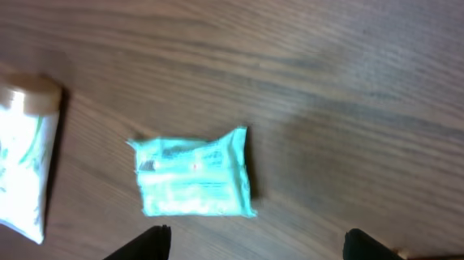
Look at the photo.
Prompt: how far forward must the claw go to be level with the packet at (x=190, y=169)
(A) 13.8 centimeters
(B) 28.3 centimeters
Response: (A) 13.8 centimeters

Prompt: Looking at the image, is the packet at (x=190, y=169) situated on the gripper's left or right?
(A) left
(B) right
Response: (A) left

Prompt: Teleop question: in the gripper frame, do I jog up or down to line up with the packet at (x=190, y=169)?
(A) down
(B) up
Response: (A) down

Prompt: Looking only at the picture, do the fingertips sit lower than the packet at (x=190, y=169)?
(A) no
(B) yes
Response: (B) yes

